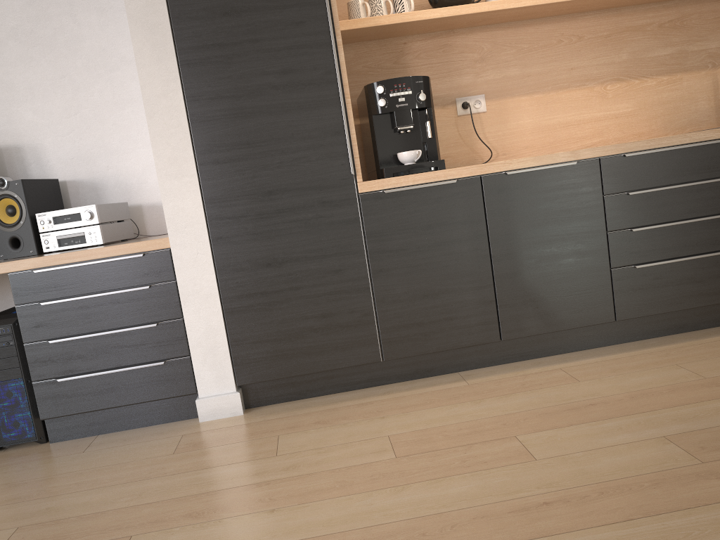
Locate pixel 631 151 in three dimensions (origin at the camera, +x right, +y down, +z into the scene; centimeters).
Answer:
(111, -49, 256)

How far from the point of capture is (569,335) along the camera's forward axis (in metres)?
2.67

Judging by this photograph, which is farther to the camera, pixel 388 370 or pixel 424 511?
pixel 388 370

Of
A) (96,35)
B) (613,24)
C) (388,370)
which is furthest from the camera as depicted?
(613,24)

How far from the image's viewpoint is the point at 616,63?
3.11 metres

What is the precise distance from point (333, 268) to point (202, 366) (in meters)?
0.65

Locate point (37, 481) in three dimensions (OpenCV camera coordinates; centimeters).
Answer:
(-111, 73, 214)

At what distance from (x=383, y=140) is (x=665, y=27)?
166 centimetres

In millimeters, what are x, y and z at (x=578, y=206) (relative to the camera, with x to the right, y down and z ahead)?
(896, -261, 2558)

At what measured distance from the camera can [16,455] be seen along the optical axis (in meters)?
2.44

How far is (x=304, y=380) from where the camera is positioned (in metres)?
2.59

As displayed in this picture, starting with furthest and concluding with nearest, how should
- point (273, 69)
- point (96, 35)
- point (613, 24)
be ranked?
point (613, 24), point (96, 35), point (273, 69)

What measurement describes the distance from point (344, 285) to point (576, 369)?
0.98 meters

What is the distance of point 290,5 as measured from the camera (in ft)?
7.76

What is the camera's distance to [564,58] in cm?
308

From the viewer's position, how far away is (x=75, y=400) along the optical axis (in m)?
2.46

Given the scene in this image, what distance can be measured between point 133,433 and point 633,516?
1864 millimetres

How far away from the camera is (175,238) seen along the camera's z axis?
2.42m

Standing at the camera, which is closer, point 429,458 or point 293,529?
point 293,529

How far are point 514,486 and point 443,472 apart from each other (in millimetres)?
214

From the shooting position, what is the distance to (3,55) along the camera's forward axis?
2847 mm

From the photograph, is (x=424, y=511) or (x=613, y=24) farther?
(x=613, y=24)

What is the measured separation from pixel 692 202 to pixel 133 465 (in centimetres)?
241
